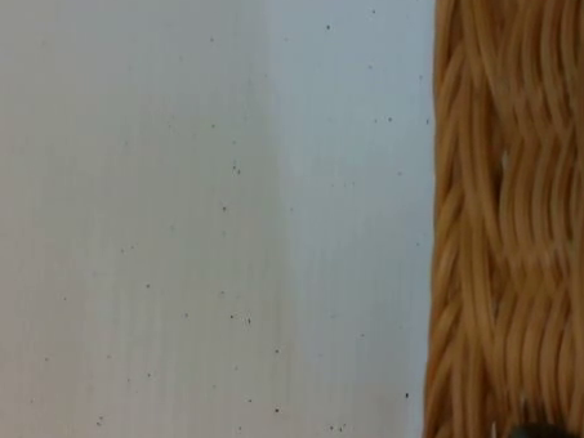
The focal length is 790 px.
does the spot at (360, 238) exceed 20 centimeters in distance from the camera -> yep
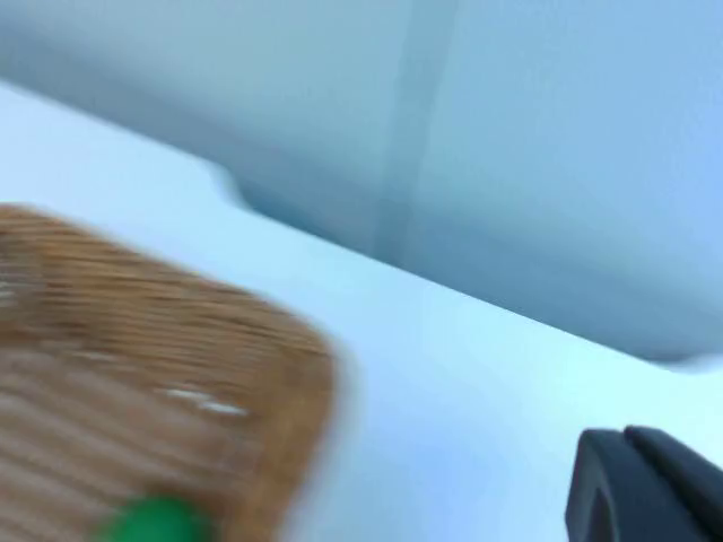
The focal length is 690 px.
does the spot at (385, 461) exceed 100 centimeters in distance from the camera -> nope
